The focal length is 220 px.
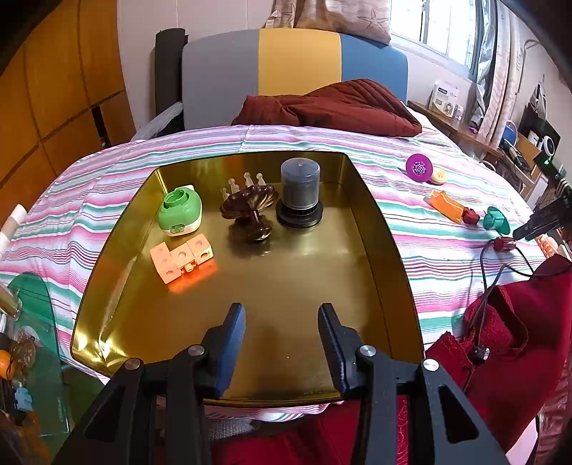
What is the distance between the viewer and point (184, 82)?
0.743 meters

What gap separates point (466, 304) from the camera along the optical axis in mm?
182

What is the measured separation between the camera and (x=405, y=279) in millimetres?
144

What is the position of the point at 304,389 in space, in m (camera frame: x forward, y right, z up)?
(0.148, 0.018, -0.110)

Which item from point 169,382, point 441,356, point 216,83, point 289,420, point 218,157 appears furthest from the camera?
point 216,83

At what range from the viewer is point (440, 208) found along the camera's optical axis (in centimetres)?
29.3

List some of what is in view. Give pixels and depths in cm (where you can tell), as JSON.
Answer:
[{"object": "gold tray", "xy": [372, 229], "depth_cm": 20.8}, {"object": "glass side table", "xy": [31, 322]}, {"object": "brown shell-shaped ornament", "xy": [250, 215], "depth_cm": 22.9}, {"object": "dark cylinder", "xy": [300, 191], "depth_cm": 22.0}]

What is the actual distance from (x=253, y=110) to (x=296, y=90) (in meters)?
0.528

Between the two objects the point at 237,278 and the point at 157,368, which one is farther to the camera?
the point at 237,278

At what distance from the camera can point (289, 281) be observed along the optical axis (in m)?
0.208

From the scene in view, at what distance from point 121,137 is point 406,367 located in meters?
1.506

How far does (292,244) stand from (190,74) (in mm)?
1044

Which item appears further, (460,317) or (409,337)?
(460,317)

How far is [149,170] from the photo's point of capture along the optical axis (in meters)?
0.359

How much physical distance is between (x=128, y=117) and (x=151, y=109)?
0.527 feet

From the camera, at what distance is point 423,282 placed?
203 millimetres

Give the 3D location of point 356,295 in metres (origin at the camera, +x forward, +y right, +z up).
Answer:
(0.196, 0.071, -0.043)

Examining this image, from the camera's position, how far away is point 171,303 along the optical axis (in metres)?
0.192
